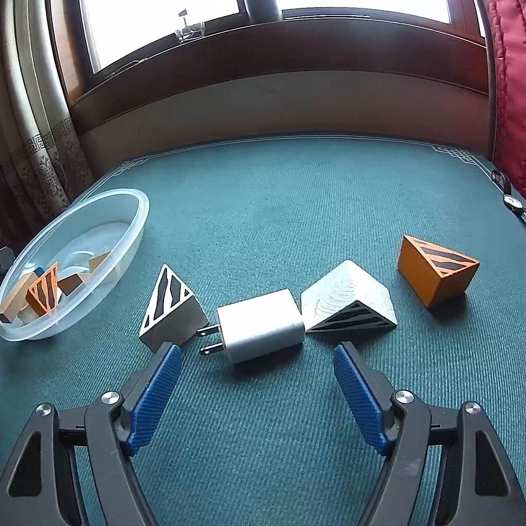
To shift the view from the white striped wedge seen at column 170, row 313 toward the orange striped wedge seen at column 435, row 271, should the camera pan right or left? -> Right.
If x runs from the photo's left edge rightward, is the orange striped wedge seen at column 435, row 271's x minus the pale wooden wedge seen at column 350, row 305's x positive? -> Yes.
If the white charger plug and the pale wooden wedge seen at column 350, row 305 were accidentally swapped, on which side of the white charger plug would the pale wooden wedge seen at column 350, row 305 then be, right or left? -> Left.
